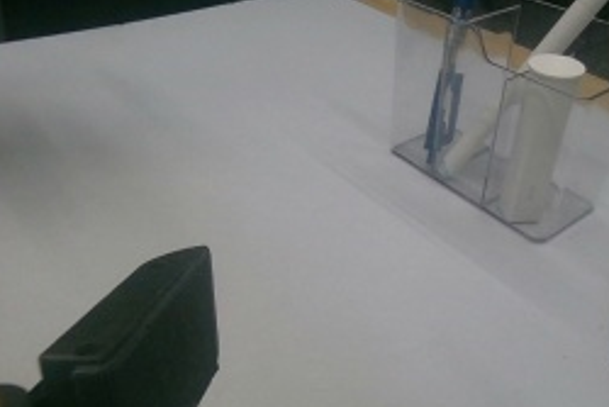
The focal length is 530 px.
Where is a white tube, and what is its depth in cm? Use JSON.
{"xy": [556, 71], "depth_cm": 25.0}
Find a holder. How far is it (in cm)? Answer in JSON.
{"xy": [510, 115], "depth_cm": 26.8}
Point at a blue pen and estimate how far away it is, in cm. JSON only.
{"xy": [449, 79], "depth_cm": 29.0}
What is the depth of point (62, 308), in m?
0.248
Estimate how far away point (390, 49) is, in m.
0.507
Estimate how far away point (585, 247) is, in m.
0.292
